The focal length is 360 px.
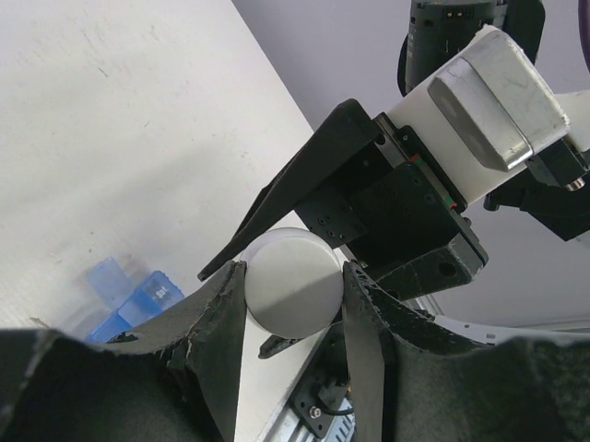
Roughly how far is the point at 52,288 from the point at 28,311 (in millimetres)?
23

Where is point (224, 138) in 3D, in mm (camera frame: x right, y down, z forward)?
(-94, -114, 480)

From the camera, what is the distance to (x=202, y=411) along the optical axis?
7.8 centimetres

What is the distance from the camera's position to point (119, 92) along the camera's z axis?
15.47 inches

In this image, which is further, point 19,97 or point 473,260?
point 19,97

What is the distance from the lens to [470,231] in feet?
0.592

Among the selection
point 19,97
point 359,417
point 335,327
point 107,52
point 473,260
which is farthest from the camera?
point 335,327

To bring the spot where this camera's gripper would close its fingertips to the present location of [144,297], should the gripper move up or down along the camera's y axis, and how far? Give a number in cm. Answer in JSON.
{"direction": "down", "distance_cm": 4.8}

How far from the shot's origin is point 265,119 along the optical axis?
1.798 ft

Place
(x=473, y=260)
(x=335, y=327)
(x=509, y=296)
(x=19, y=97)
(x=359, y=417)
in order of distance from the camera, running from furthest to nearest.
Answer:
(x=509, y=296)
(x=335, y=327)
(x=19, y=97)
(x=473, y=260)
(x=359, y=417)

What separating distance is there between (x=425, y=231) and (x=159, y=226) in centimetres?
28.6

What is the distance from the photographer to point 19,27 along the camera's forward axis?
1.120 ft

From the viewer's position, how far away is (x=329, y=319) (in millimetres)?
139

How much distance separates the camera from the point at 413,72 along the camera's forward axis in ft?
0.711

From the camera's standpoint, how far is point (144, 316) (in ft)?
1.061

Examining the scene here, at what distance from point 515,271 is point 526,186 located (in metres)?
0.498

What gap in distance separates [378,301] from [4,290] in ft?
1.003

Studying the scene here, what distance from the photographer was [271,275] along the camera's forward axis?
139mm

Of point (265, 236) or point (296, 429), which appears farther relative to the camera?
point (296, 429)

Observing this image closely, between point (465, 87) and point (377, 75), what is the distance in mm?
505

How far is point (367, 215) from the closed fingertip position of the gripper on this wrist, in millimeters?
70

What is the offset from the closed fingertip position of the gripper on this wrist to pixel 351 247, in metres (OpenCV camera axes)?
(0.034, -0.004, 0.072)

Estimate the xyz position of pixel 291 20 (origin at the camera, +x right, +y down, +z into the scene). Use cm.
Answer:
(-0.6, -33.8, 59.5)

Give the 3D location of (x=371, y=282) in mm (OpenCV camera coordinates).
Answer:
(24, 18, 114)

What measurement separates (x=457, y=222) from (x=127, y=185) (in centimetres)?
31.9

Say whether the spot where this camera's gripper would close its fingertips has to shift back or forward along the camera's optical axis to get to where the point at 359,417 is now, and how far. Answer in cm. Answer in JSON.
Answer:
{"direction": "back", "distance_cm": 4.5}

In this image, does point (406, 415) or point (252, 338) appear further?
point (252, 338)
